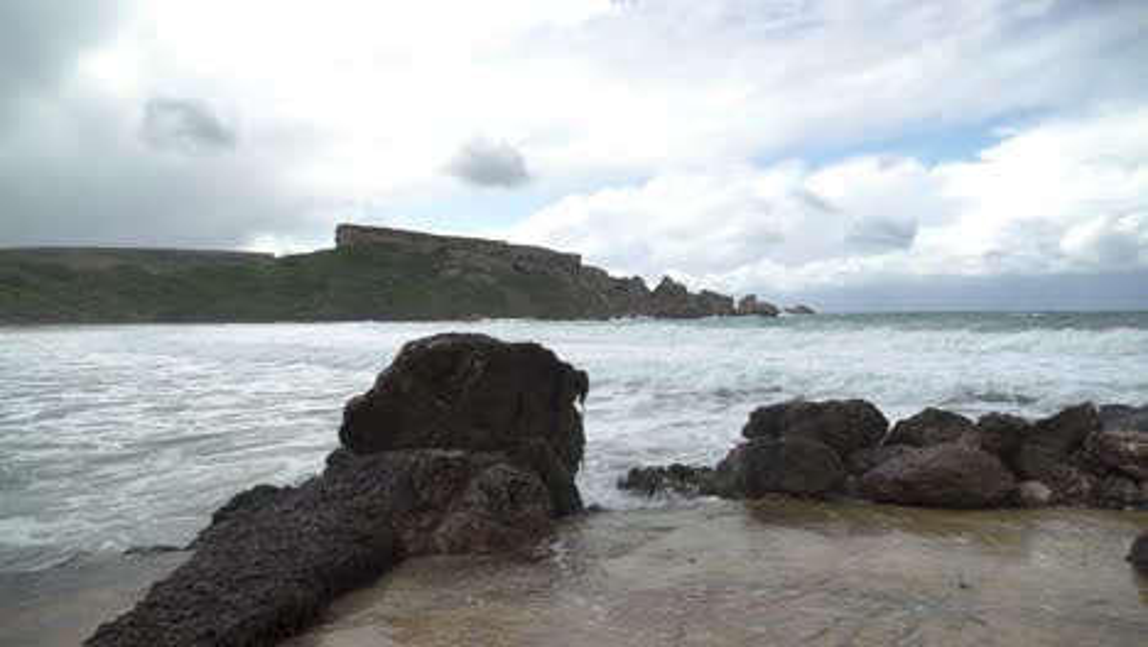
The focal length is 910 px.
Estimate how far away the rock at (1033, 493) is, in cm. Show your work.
Endpoints: (1017, 493), (1053, 493)
Real size ≈ 30.4 cm
Size in pixels = 1053 − 1017 = 36 px
Distance = focal length × real size / size in pixels = 910 × 30.4 / 36 = 768.4 cm
